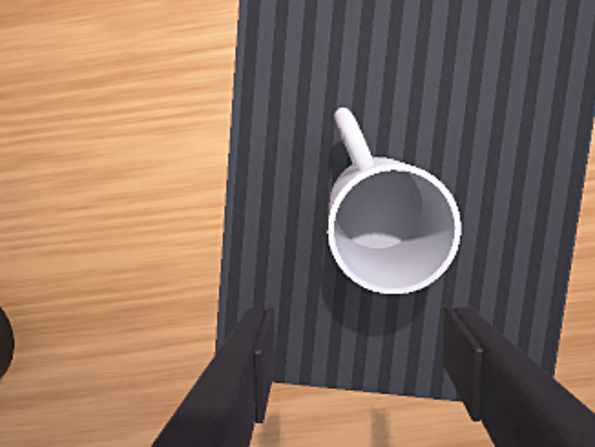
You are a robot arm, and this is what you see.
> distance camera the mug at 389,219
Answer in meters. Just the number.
0.270
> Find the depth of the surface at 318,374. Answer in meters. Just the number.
0.306
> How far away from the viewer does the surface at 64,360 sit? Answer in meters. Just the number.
0.325
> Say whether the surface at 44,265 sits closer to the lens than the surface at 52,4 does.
no
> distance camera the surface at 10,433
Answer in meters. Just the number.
0.343
